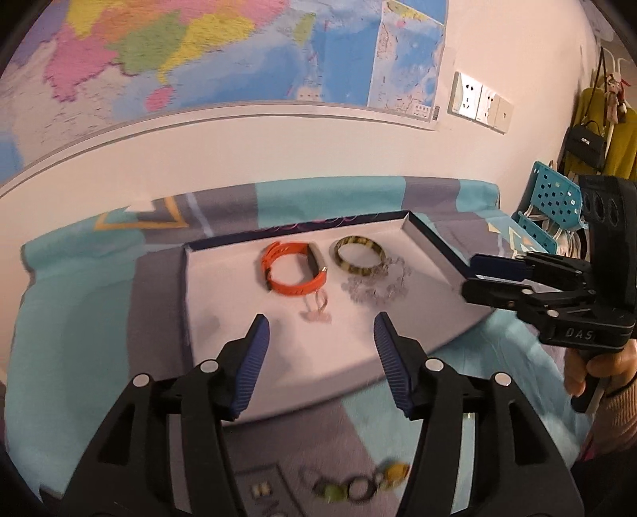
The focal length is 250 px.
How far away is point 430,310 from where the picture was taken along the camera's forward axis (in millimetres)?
237

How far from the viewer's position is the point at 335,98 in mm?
279

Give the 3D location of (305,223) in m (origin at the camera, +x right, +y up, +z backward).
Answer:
(-0.018, 0.038, -0.278)

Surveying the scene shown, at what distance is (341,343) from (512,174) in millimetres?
748

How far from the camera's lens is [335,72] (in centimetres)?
25.3

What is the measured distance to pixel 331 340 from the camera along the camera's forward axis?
0.662 feet

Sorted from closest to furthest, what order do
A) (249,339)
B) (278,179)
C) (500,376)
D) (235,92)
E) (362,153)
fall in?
1. (500,376)
2. (249,339)
3. (235,92)
4. (278,179)
5. (362,153)

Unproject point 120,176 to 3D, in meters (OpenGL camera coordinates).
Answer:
(-0.259, 0.103, -0.224)

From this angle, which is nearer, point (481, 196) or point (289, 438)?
point (289, 438)

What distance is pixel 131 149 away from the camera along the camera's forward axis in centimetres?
21.3

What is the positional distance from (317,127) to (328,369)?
0.29 meters

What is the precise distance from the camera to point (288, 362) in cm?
18.2

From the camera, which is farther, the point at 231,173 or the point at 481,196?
the point at 481,196

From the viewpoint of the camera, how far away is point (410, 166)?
400mm

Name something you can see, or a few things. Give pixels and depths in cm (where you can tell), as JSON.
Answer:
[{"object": "orange watch band", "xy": [293, 273]}, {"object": "mottled bangle", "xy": [358, 255]}, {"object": "blue perforated chair", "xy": [553, 199]}, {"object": "clear bead bracelet", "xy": [376, 284]}, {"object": "shallow white box", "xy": [223, 318], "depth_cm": 20.3}]

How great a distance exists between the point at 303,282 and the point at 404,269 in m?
0.12

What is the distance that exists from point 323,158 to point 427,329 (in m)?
0.26

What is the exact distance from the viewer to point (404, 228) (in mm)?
344
